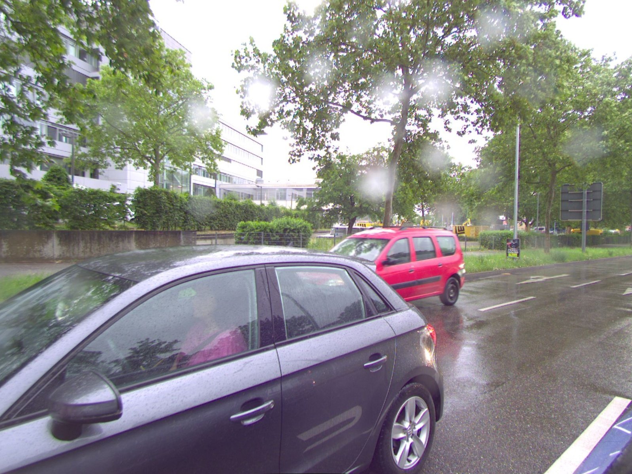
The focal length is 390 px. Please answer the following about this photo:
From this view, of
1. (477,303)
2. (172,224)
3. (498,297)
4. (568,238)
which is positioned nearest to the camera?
(477,303)

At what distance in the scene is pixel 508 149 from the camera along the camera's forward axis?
24332 millimetres

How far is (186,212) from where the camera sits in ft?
66.6

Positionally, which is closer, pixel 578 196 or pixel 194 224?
pixel 194 224

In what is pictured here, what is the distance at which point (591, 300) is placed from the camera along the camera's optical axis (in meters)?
9.07

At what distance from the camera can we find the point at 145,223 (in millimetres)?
17331

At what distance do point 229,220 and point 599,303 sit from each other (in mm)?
20284

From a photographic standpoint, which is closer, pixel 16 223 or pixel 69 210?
pixel 16 223

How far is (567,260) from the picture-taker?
20746mm

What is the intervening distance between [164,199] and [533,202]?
138ft

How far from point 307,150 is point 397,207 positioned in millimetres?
22541

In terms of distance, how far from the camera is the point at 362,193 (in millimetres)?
32449

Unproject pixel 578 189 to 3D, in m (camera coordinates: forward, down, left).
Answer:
(27.54, -3.21, -18.30)

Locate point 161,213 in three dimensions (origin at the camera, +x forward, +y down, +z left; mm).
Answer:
(17871, -1042, 7069)

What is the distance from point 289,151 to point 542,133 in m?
16.0

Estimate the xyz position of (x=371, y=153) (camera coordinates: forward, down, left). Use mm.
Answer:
(33781, -6959, -4815)

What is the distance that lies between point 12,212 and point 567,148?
1016 inches

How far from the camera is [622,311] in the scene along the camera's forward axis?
7833 mm

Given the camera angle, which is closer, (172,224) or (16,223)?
(16,223)

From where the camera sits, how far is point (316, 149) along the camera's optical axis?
1318 centimetres

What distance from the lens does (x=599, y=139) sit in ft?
70.5

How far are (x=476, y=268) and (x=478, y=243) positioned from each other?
21761mm

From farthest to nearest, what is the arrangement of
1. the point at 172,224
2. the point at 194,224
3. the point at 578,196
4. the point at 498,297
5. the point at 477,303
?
the point at 578,196, the point at 194,224, the point at 172,224, the point at 498,297, the point at 477,303
